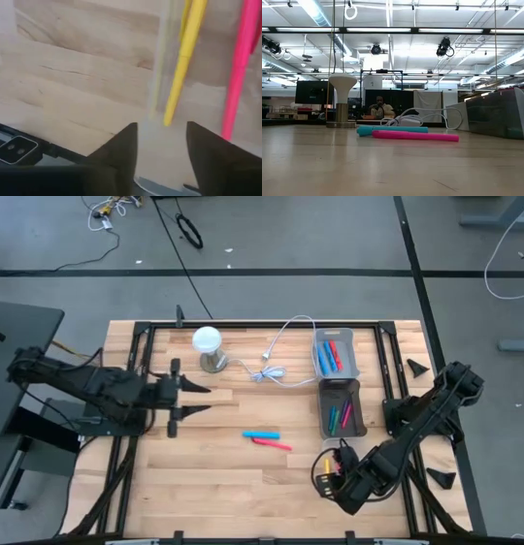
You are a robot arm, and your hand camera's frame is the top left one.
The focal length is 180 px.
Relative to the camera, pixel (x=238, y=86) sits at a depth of 6 in.
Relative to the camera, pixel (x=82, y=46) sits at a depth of 8 in.
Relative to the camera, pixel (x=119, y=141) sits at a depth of 3 in.
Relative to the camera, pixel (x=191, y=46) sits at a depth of 6 in.
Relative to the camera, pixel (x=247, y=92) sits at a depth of 6 in.
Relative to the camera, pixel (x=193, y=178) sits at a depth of 8 in.
